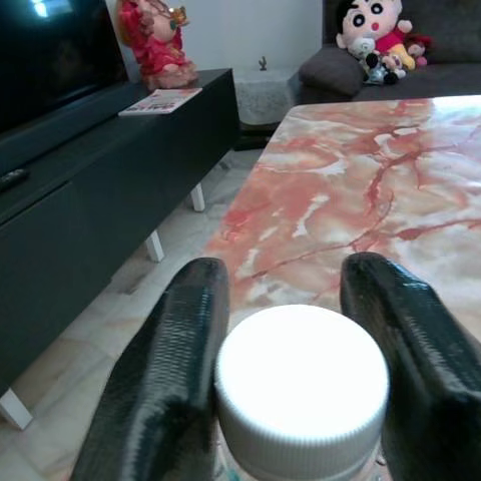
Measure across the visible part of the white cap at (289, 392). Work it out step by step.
Physical size ≈ 2.6 cm
Opposite edges: (216, 392), (388, 392)
Size in the image = 388 − 216 = 172 px
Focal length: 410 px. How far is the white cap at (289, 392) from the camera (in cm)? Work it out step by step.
Depth = focal length × physical size / size in the image = 410 × 2.6 / 172 = 6.2 cm
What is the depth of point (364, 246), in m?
0.32
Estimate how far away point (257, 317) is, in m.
0.07
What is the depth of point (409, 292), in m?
0.07
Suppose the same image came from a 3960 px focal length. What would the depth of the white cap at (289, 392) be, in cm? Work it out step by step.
Depth = focal length × physical size / size in the image = 3960 × 2.6 / 172 = 59.9 cm
